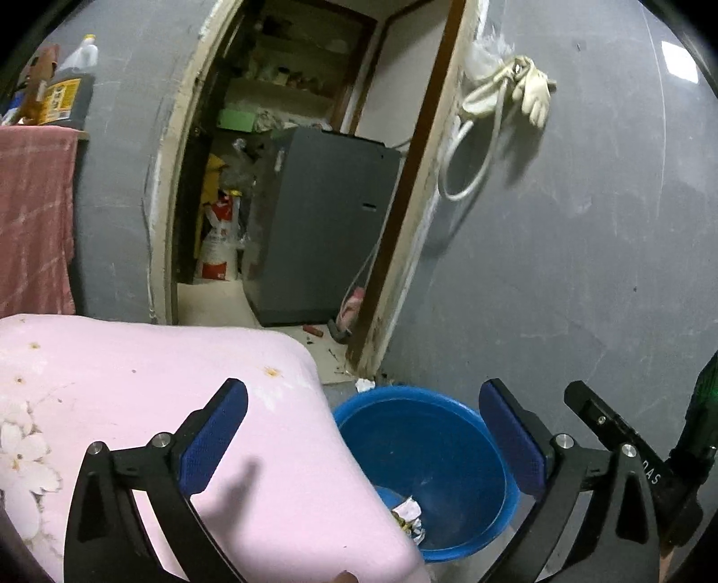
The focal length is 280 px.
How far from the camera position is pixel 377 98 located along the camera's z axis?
132.8 cm

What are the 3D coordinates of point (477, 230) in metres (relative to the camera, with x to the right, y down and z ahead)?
(0.350, -0.215, 0.758)

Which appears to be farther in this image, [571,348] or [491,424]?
[571,348]

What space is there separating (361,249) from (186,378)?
106.5 centimetres

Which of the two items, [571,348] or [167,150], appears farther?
[571,348]

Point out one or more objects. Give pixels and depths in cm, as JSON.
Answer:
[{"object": "pink cloth", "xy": [157, 403], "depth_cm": 15.9}]

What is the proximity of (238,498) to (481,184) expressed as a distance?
0.895 meters

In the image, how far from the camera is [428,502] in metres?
0.412

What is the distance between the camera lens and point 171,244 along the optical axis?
1.845 ft

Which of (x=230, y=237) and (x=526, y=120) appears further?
(x=230, y=237)

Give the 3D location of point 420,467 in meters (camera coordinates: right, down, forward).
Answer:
(0.111, 0.308, 0.436)

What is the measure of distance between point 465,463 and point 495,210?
0.658 meters

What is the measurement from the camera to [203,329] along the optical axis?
0.266 metres

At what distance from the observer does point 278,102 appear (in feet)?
4.676

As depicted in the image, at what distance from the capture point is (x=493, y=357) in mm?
698

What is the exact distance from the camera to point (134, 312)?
0.532 meters

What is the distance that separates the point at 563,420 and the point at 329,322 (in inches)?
41.97

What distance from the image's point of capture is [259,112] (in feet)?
4.585
